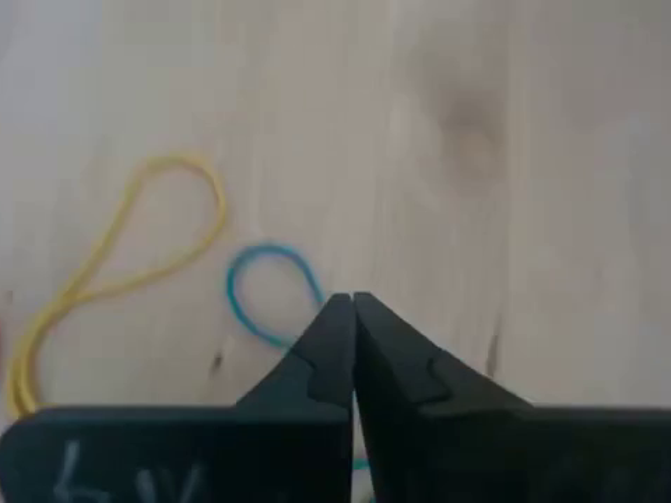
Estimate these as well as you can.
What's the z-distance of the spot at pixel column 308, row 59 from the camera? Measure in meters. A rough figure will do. 0.17 meters.
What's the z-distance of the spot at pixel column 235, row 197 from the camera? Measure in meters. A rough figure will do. 0.15 meters.
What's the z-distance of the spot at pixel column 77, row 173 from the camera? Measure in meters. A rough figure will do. 0.14 meters.
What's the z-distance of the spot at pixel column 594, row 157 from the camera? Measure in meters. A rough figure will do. 0.17 meters.
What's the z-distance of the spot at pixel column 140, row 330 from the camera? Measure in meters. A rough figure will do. 0.13 meters.
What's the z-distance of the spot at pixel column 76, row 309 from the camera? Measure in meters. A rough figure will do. 0.13 meters.
